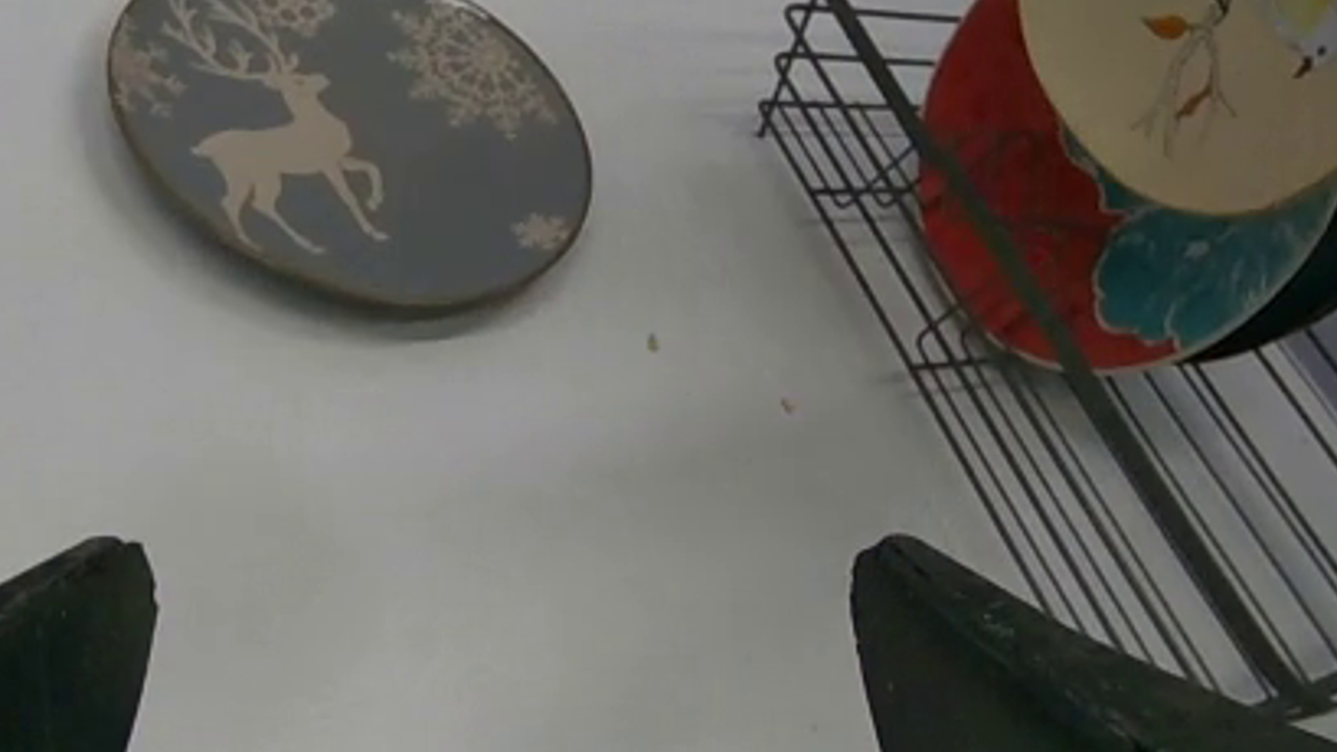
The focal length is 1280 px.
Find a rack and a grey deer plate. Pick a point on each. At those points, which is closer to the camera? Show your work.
Rack: pixel (1230, 521), depth ≈ 65.6 cm
Grey deer plate: pixel (328, 106), depth ≈ 56.1 cm
Depths: 56.1 < 65.6
Answer: grey deer plate
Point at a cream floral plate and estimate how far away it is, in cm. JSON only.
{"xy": [1237, 40], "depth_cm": 48.7}
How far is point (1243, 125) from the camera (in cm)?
48.6
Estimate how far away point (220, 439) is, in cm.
45.5
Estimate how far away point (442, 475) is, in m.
0.484
